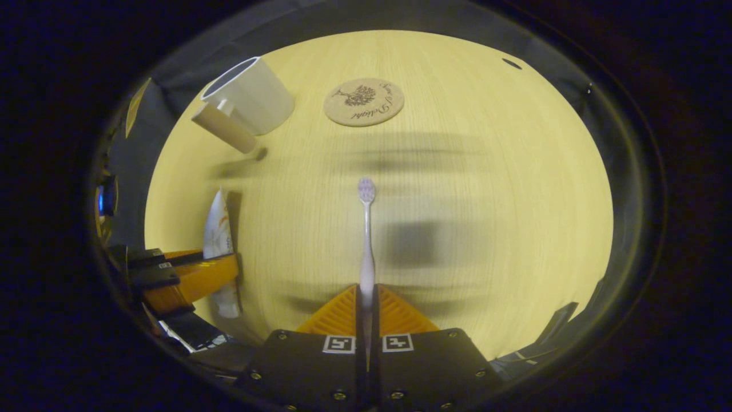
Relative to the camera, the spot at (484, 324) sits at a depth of 12 cm.
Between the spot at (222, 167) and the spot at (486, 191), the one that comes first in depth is the spot at (486, 191).
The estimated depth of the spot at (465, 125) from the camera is 15 cm.
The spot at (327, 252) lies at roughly 15 cm from the camera.
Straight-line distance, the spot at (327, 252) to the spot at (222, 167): 20 cm.
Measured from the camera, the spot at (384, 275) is 14 cm away.
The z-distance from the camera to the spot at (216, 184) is 18 cm.
